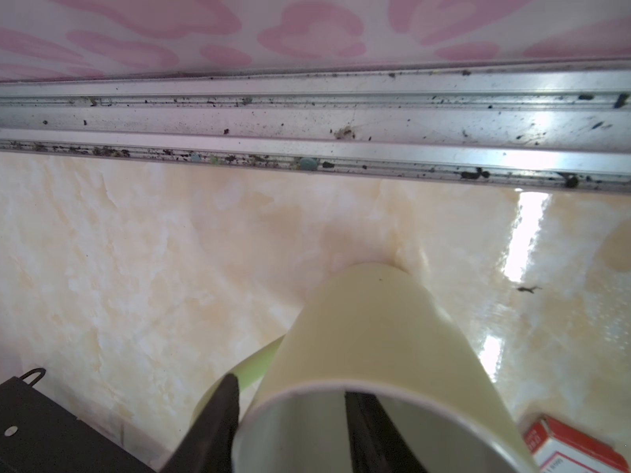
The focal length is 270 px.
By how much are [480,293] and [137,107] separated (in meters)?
0.29

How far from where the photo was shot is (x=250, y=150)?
0.18 metres

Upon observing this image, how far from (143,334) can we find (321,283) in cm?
17.3

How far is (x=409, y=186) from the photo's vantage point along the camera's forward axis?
0.15 meters

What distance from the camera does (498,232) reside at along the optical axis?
14.5 cm

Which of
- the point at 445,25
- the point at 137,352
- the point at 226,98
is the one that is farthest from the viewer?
the point at 137,352

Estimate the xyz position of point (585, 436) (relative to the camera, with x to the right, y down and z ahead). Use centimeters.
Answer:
(14.7, 10.3, 16.0)

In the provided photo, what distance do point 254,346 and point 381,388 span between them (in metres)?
0.16

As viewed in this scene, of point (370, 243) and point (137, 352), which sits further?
point (137, 352)

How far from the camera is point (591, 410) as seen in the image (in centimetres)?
15.8

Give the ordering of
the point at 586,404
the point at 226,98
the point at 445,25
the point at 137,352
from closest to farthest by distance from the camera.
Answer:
the point at 445,25, the point at 586,404, the point at 226,98, the point at 137,352

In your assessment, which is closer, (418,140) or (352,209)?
(352,209)

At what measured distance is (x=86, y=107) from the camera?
0.23 meters

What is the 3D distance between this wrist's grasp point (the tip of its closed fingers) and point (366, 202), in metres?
0.10

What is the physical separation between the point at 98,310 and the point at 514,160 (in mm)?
332

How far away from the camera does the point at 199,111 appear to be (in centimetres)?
21.0

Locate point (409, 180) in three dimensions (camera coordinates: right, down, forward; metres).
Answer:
(0.049, -0.028, 0.147)

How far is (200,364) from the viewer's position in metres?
0.21

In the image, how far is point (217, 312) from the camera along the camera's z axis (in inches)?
7.76

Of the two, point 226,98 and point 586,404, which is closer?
point 586,404

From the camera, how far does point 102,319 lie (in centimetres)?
22.9

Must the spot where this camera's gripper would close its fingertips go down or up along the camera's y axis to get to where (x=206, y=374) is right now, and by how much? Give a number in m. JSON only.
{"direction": "down", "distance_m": 0.059}

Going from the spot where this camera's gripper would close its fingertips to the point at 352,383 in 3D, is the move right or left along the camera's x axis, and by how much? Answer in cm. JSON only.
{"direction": "right", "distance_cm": 1.7}

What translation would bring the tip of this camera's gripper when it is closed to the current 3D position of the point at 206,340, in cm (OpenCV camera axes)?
(-8.0, 2.8, 11.3)

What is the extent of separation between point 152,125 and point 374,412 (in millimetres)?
254

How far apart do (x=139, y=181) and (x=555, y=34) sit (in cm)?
25.0

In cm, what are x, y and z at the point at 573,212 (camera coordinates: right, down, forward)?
(12.0, -1.1, 13.6)
